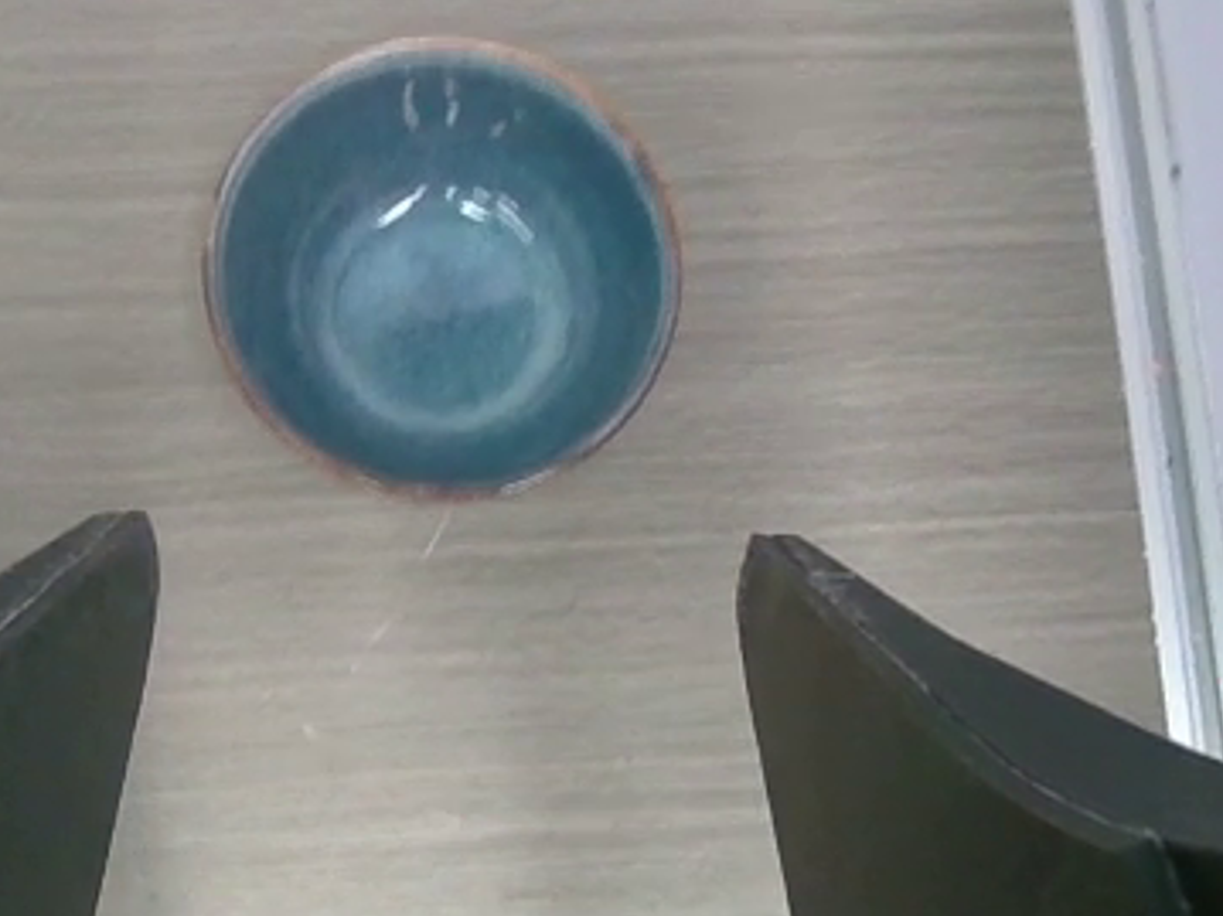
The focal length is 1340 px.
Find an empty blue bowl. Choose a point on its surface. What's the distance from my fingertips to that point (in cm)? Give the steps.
Where the fingertips would meet: at (440, 565), depth ≈ 14.9 cm
Empty blue bowl: at (444, 263), depth ≈ 45.3 cm
Ahead = object depth - fingertip depth = 45.3 - 14.9 = 30.4 cm
Right of the fingertips ≈ -0.4 cm
Down from the fingertips ≈ -6.5 cm
Straight-line distance = √(ahead² + right² + down²) = √(30.4² + (-0.4)² + (-6.5)²) = 31.1 cm
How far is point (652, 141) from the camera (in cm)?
47.3
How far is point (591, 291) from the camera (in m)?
0.44
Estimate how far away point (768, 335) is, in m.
0.46
